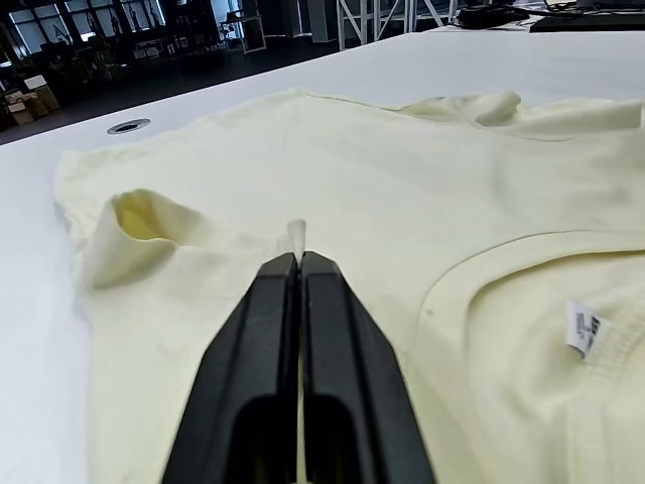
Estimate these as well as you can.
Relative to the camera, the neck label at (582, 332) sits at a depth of eleven centimetres.
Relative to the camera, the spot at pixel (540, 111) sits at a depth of thirty centimetres.
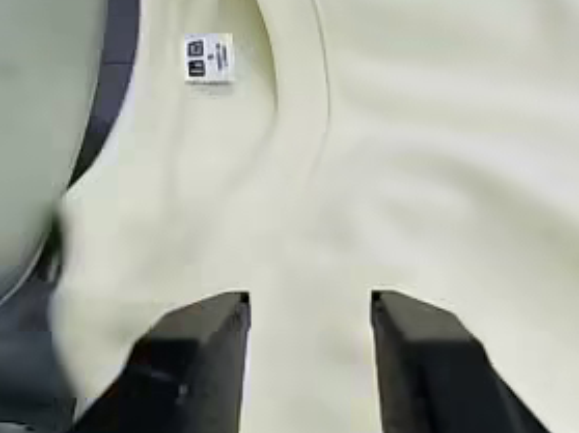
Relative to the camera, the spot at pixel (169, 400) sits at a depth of seven centimetres.
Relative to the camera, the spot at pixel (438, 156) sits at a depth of twenty centimetres.
